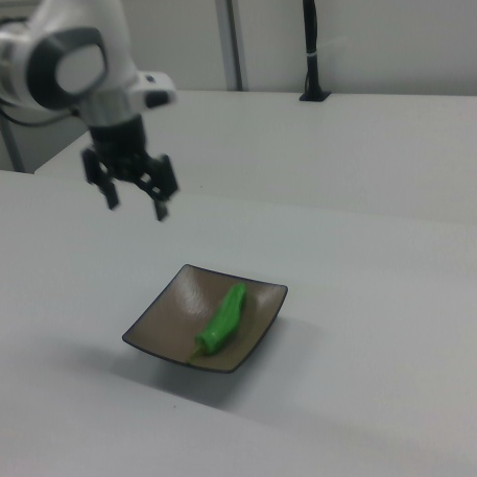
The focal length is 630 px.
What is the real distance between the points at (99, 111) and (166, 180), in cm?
13.3
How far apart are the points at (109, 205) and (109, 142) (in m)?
0.15
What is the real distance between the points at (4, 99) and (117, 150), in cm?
16.3
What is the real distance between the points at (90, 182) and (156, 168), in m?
0.14
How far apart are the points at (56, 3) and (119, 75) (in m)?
0.12
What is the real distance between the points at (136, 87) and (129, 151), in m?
0.09
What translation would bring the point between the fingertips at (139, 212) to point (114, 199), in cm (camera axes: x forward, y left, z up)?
1.4, 3.9, 1.9
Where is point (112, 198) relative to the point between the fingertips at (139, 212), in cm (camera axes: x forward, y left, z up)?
0.9, 4.2, 2.1
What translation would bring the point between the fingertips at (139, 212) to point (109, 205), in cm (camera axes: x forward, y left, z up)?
1.1, 4.7, 1.1
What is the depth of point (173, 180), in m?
0.88
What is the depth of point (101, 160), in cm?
90.4
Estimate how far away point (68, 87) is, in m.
0.71
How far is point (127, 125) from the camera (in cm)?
82.9
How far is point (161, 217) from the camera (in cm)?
91.3
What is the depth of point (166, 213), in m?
0.91
